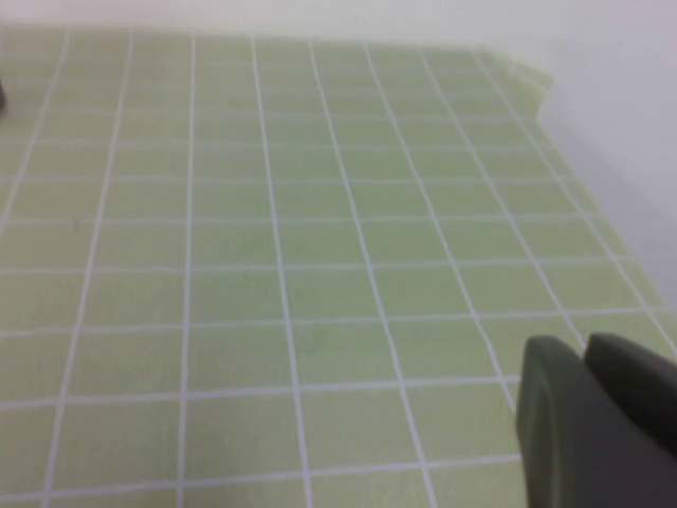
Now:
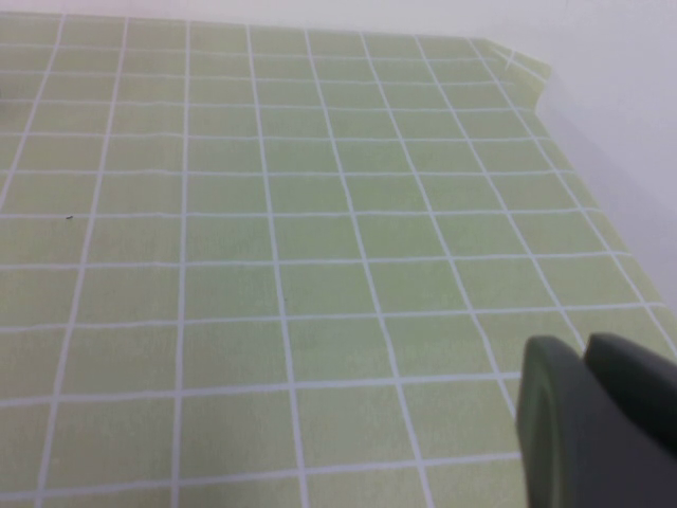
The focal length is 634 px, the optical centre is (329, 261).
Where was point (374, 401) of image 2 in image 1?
[378, 404]
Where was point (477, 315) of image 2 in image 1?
[480, 320]
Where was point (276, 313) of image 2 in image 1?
[281, 317]
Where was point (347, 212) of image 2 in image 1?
[351, 218]
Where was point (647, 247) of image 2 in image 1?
[650, 254]
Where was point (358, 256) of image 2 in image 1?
[362, 261]
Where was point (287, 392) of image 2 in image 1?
[291, 394]
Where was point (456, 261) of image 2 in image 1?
[459, 266]
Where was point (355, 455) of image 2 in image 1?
[360, 457]
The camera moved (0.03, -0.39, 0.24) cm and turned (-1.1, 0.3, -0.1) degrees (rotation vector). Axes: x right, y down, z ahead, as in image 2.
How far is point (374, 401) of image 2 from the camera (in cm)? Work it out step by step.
Same point in image 1: (378, 404)
Lens distortion: small
With the camera's turn undone = (378, 404) rotated by (1.1, -0.3, 0.1) degrees = (374, 391)
Disparity in y = 391 - 401 = -10 px
Pixels from centre = 391 - 261 = 130 px
Depth = (focal length · move down - pixels from centre · move ahead) / disparity = (634 · (-0.39) - 130 · 0.24) / (-10) = (-247.26 - 31.2) / (-10) = -278.46 / (-10) = 27.8 cm
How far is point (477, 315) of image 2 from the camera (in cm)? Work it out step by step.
Same point in image 1: (480, 320)
Lens distortion: small
With the camera's turn undone = (480, 320) rotated by (1.1, -0.3, 0.1) degrees = (476, 308)
Disparity in y = 308 - 315 = -7 px, too small to triangulate
Depth ≈ 32.2 cm
